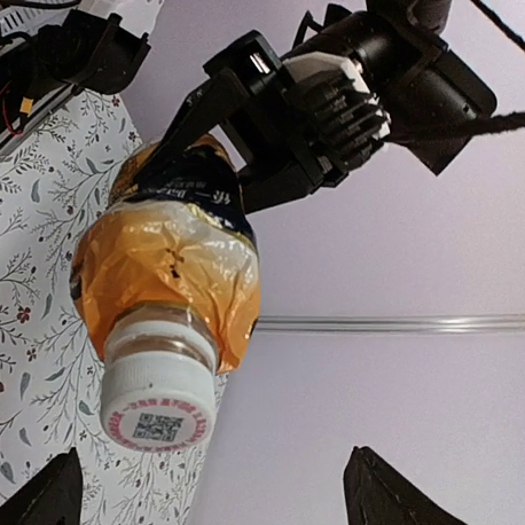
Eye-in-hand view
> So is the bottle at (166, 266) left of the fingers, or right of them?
left
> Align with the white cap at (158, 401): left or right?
left
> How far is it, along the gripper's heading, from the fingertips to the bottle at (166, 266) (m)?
0.034
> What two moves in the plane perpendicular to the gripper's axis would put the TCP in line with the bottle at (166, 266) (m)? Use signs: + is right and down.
-0.012, -0.044
